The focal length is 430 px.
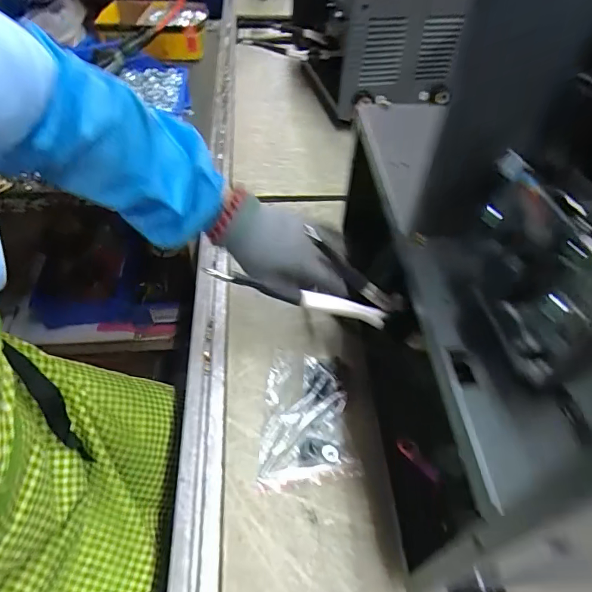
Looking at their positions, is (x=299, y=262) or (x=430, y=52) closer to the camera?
(x=299, y=262)

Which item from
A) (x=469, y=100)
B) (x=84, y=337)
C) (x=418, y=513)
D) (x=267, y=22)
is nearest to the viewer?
(x=469, y=100)

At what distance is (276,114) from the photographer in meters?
0.894

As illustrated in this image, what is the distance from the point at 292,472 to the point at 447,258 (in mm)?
246

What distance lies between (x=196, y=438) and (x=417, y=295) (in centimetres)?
25.9

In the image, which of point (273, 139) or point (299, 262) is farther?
point (273, 139)

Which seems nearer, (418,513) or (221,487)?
(418,513)

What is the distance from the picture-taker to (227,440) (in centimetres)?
43.0

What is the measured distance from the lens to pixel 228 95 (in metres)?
0.960

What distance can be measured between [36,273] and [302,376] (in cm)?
92.0

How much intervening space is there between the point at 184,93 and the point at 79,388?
593mm

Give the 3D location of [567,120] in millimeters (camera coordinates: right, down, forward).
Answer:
(141, -91, 220)

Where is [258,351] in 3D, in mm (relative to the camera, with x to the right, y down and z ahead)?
(-44, 65, 499)

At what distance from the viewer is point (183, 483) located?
40.0 centimetres

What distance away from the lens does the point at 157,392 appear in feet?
2.111

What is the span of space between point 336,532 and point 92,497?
316 mm

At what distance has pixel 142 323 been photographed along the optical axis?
100.5cm

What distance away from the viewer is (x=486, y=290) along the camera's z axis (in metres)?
0.266

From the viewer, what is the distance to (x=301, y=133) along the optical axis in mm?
855

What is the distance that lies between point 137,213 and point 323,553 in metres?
0.345

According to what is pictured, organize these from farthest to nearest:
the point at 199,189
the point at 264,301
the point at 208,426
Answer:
the point at 264,301 → the point at 208,426 → the point at 199,189

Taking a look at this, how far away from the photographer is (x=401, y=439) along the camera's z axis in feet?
1.339

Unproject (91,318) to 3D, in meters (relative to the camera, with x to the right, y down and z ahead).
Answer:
(-0.496, 0.054, 1.032)
